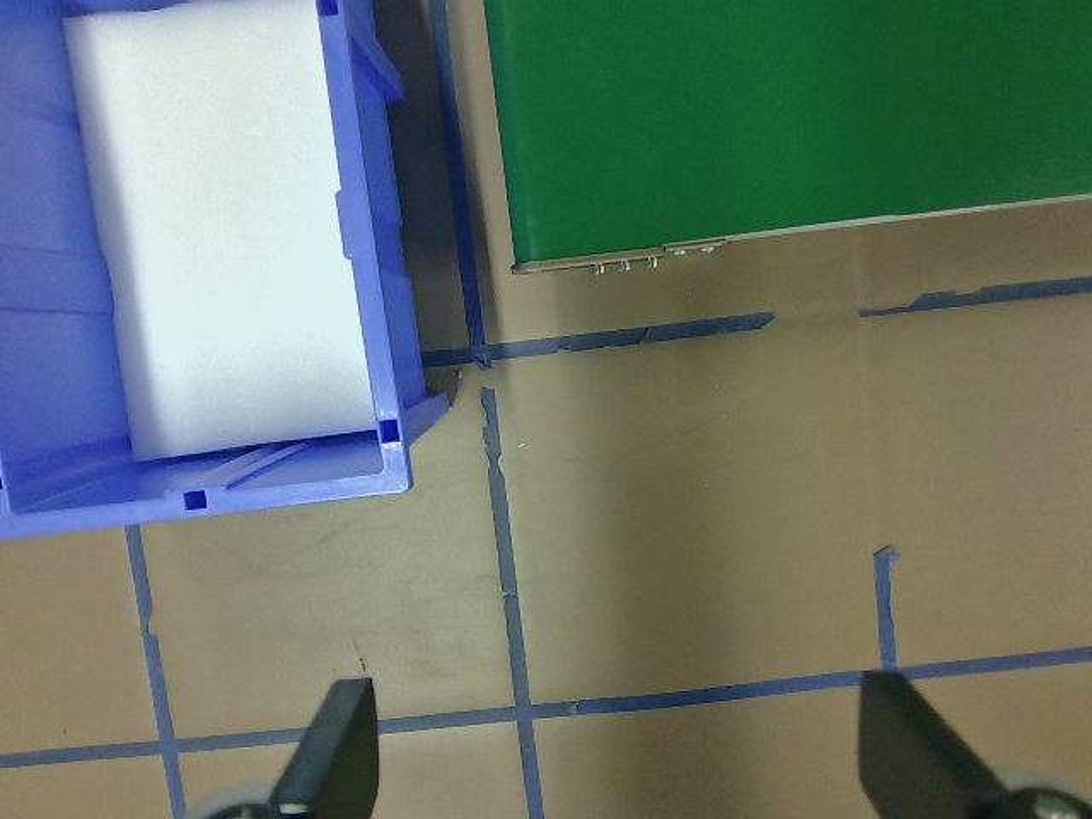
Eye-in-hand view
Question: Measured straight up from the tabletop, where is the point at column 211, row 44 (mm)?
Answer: It's 34 millimetres up.

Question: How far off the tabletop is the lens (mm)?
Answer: It's 493 millimetres up.

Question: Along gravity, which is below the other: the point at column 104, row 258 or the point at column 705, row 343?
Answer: It's the point at column 705, row 343.

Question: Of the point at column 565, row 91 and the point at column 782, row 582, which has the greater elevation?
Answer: It's the point at column 565, row 91.

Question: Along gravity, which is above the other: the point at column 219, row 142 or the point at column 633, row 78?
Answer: The point at column 633, row 78 is higher.

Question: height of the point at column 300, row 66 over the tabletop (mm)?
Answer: It's 34 millimetres up.

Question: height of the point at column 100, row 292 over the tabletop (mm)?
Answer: It's 45 millimetres up.

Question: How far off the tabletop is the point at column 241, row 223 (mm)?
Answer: It's 35 millimetres up.

